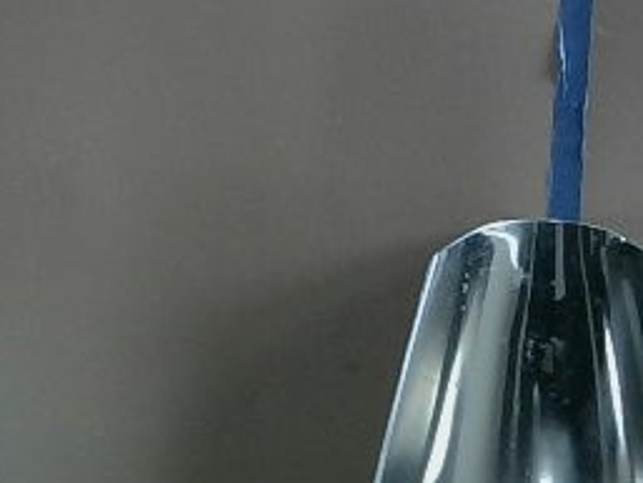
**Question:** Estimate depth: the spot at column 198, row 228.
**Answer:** 37.2 cm

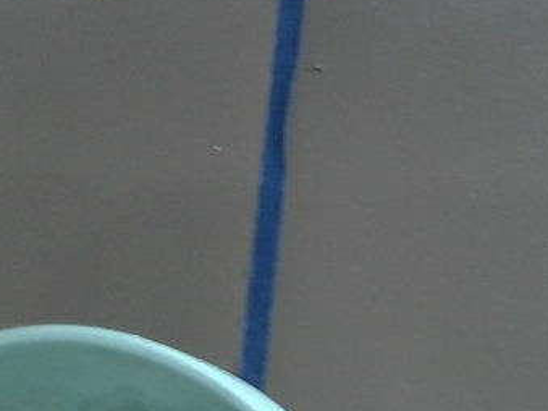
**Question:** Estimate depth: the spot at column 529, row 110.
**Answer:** 25.3 cm

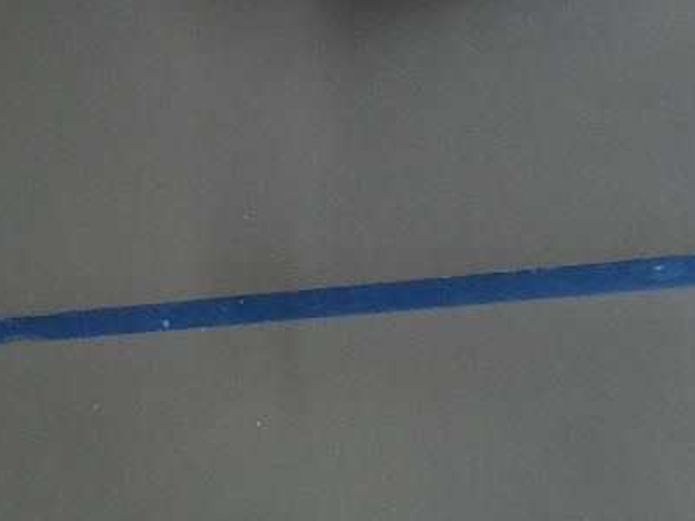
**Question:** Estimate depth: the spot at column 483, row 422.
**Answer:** 25.4 cm

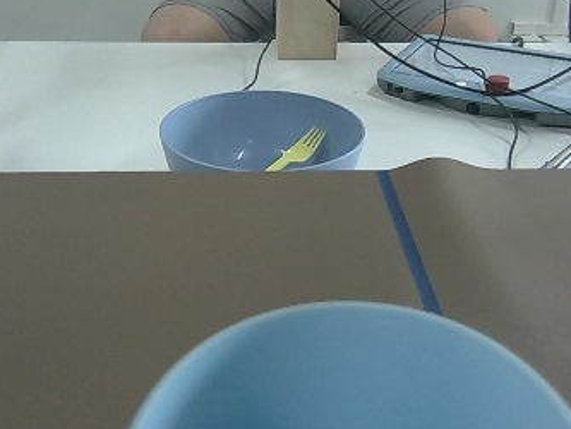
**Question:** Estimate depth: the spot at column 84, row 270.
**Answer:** 53.2 cm

